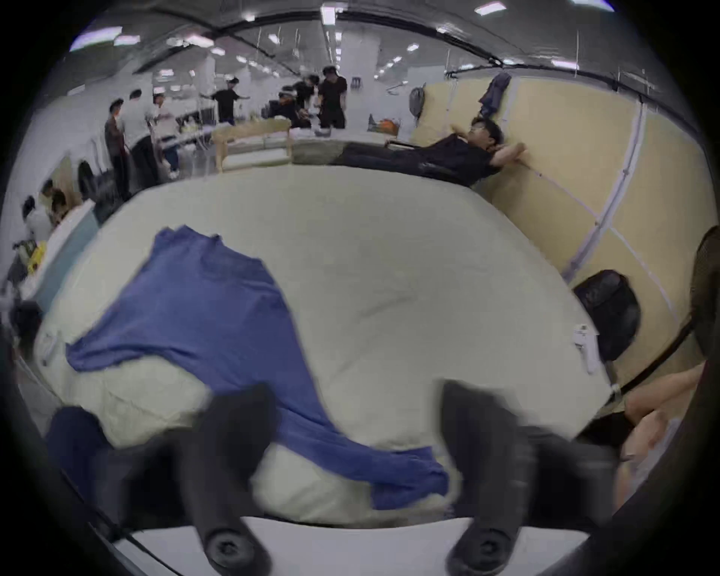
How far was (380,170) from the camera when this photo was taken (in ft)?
3.283

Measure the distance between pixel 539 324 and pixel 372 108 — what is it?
22.334 ft

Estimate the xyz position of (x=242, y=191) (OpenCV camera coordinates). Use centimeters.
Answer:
(-45.4, -37.5, 68.6)

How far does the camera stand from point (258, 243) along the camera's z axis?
0.473m

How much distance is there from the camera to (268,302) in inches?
13.76

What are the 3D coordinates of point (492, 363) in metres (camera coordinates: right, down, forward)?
(0.236, 0.134, 0.318)

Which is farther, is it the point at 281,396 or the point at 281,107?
the point at 281,107

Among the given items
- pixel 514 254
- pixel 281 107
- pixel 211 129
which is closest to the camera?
pixel 514 254

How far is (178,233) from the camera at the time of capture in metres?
0.440

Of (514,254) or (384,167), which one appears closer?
(514,254)

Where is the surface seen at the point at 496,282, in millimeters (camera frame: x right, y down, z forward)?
(346, -15, 469)

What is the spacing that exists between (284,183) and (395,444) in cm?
88.3

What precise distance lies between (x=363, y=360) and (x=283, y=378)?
0.121 metres

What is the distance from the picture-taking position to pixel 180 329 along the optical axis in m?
0.292

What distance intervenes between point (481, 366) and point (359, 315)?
23.5 cm

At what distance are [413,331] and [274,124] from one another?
1.378m

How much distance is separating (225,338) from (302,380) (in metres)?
0.146

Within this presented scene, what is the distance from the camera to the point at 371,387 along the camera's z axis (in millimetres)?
282

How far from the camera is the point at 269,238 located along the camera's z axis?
1.613 feet

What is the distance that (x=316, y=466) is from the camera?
202 millimetres

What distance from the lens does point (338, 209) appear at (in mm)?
619

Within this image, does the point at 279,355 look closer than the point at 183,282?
Yes

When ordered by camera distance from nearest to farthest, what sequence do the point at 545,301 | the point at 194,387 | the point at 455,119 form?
the point at 194,387 < the point at 545,301 < the point at 455,119
